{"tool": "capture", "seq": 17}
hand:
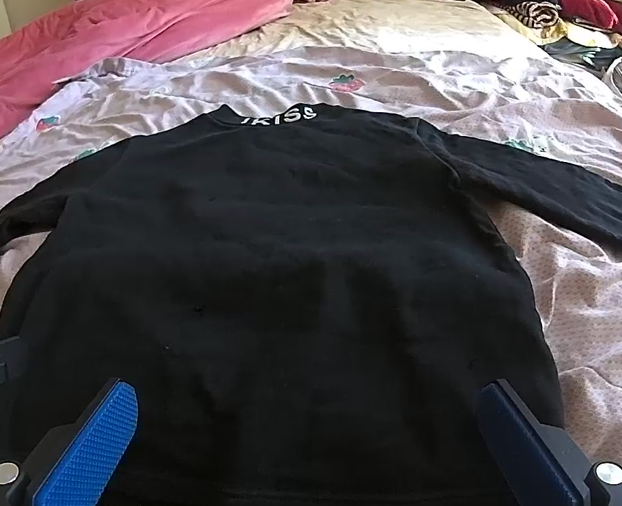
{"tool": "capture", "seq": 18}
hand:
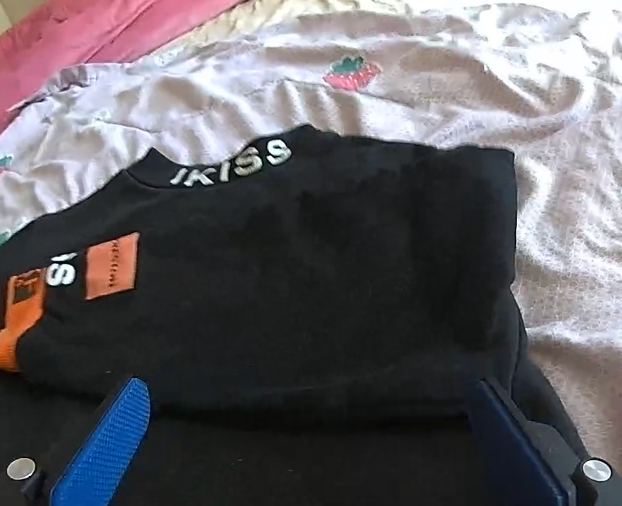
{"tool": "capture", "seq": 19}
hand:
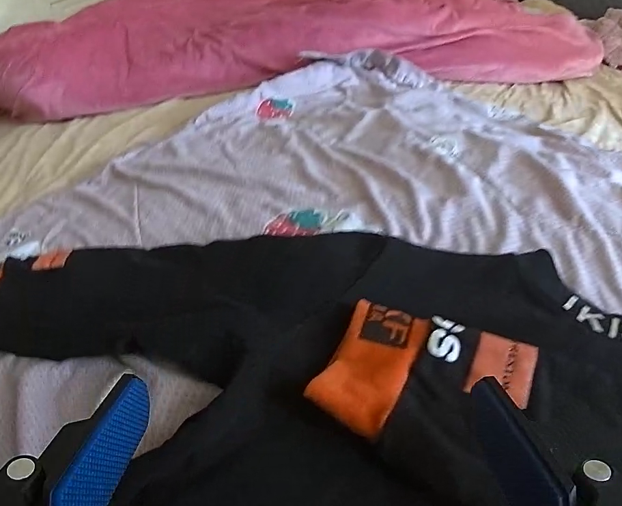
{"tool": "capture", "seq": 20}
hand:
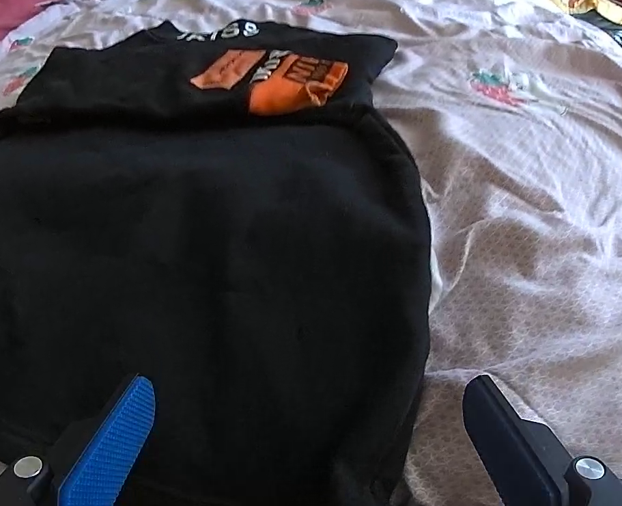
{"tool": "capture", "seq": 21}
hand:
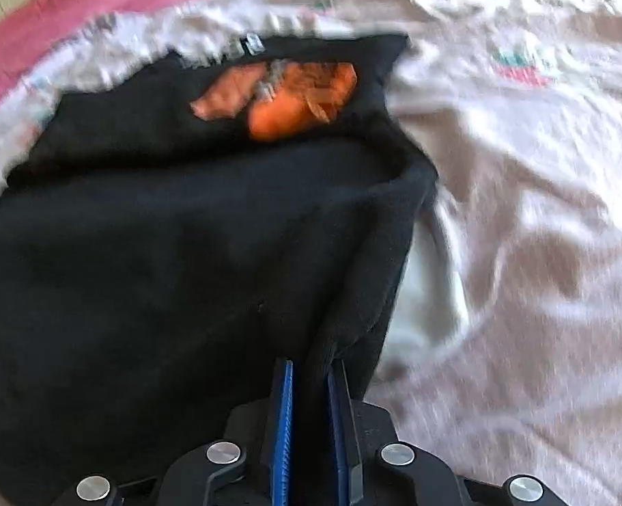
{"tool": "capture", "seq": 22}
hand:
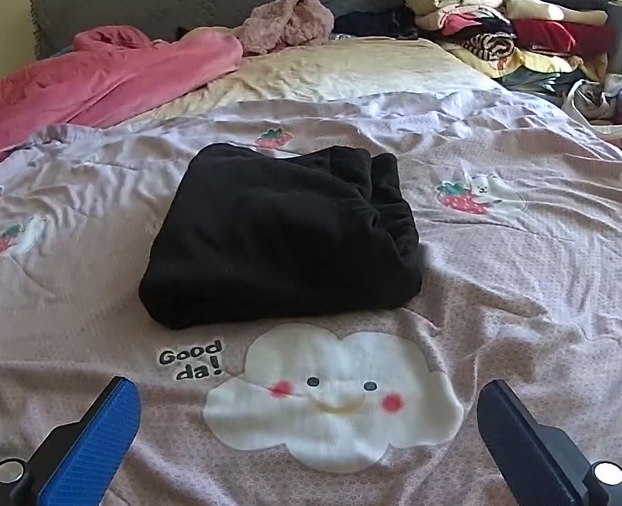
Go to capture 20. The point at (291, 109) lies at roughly 28.3 centimeters from the camera.
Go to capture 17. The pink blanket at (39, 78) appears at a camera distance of 78.1 centimeters.
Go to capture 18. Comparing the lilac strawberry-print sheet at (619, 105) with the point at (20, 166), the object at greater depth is the point at (20, 166).
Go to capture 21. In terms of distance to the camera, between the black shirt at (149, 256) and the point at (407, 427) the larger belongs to the black shirt at (149, 256).
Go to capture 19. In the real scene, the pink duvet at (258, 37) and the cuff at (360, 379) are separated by 70.8 centimeters, point to point.
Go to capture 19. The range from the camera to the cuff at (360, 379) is 22.9 centimeters.
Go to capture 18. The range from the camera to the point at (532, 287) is 19.1 centimeters.
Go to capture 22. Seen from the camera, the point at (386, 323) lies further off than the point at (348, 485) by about 8.5 centimeters.
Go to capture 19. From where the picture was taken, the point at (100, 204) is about 41.8 centimeters away.
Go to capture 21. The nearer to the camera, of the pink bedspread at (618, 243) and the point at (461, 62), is the pink bedspread at (618, 243).
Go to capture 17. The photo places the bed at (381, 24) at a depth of 105.3 centimeters.
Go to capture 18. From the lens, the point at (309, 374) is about 18.1 centimeters away.
